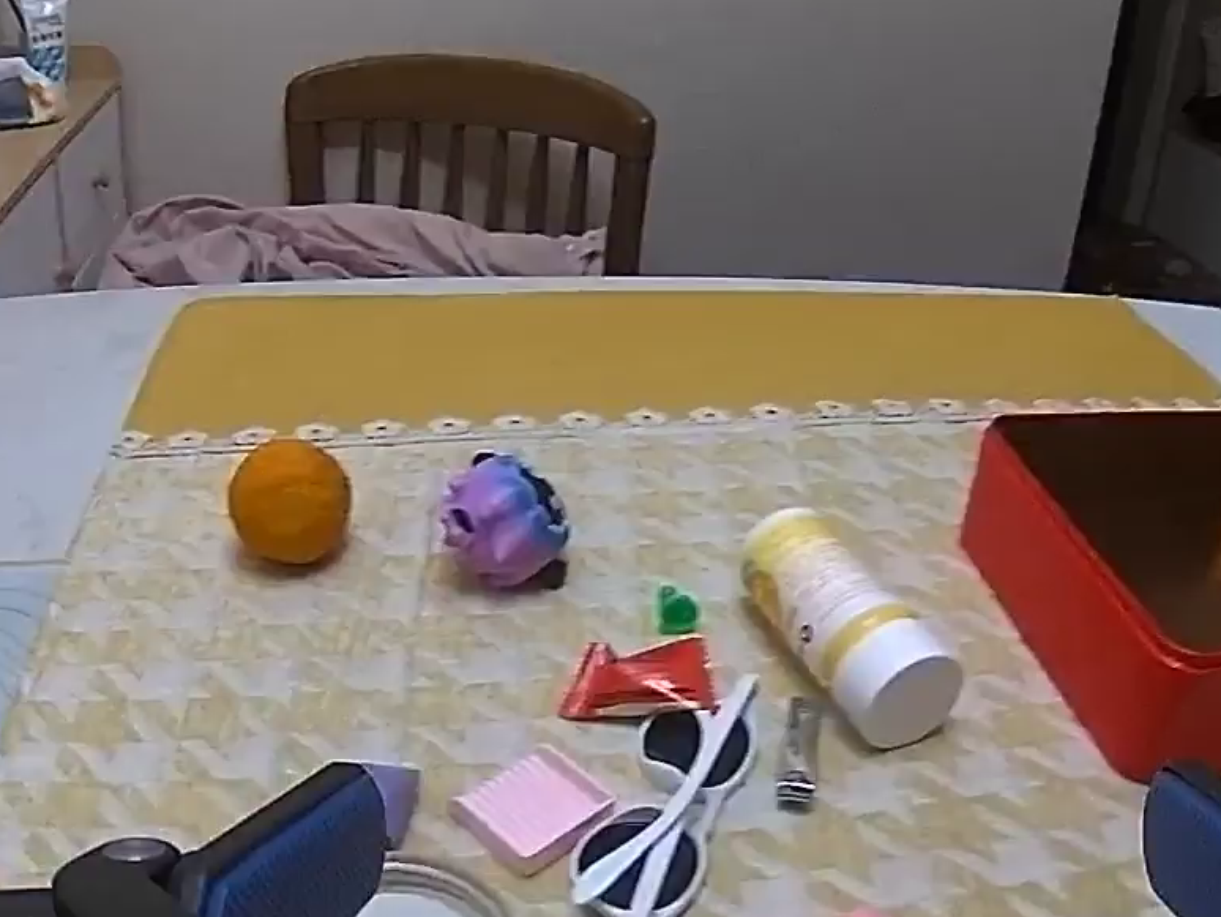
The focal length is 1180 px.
The purple toy located at (502, 512) is where the orange ball located at (291, 490) has to end up. Which way does it move, left or right?
Answer:
right
Is the width of the purple toy located at (502, 512) over 20 mm? (Y/N)
Answer:
Y
